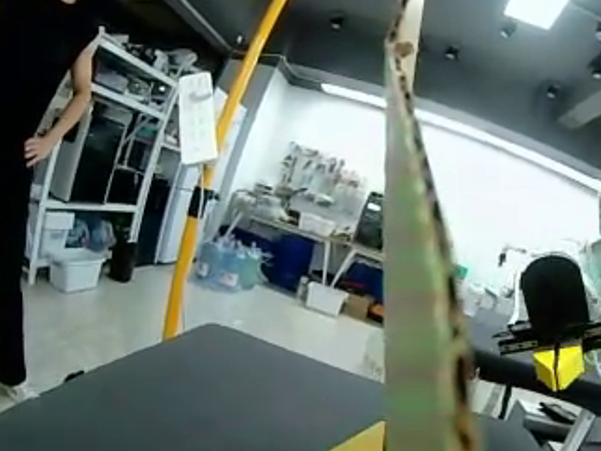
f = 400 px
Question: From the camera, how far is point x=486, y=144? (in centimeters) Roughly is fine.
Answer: 443 centimeters.

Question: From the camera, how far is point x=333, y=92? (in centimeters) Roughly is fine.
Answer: 508 centimeters.

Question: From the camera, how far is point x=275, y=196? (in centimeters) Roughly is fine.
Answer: 480 centimeters.

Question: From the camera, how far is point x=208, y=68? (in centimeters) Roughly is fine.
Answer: 473 centimeters.

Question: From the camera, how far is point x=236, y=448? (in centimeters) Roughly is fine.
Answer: 39 centimeters.

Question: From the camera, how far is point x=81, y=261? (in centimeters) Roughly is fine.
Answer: 256 centimeters.

